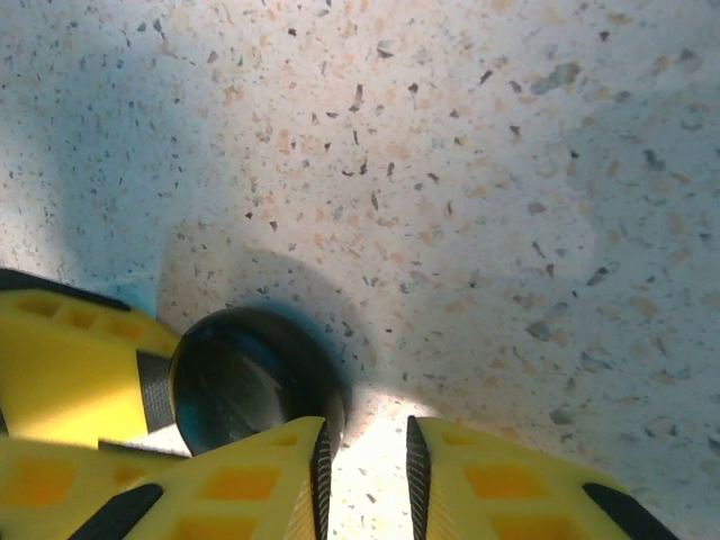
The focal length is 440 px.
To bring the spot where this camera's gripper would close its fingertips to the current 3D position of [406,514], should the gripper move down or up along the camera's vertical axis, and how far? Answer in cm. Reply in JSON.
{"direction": "down", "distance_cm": 2.4}

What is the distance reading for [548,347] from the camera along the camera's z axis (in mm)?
82

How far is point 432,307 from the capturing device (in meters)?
0.093

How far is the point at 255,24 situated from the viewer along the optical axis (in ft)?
0.333

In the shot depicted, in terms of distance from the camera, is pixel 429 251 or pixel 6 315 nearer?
pixel 429 251

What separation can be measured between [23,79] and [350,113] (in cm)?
14.1

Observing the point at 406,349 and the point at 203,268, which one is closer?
the point at 406,349

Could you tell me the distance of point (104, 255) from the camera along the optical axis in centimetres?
15.3

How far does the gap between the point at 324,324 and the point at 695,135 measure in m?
0.081

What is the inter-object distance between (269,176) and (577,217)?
0.229ft

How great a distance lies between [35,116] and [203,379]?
127mm

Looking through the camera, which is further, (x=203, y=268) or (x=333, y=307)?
(x=203, y=268)

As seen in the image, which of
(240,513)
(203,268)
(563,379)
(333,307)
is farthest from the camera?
(203,268)

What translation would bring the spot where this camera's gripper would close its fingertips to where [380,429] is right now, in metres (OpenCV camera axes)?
(0.003, 0.003, 0.013)

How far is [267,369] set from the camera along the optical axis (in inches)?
3.78

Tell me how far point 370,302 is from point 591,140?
54mm

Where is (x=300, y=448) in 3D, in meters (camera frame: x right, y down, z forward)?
(-0.010, 0.029, 0.074)

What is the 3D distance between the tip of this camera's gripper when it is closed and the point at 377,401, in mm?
13

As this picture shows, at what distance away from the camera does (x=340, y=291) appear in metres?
0.104

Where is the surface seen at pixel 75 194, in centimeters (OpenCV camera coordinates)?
(-10.2, -2.9, 15.5)

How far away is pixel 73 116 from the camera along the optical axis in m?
0.147

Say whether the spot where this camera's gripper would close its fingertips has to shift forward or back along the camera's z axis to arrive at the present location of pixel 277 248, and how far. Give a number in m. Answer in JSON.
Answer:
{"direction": "forward", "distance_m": 0.019}

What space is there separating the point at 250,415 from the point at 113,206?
3.59 inches

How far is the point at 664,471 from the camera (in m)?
0.076

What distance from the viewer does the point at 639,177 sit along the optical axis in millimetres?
70

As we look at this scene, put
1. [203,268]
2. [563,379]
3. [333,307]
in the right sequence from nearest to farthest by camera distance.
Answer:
[563,379] < [333,307] < [203,268]

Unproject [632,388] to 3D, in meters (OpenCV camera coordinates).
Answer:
(0.047, 0.020, 0.076)
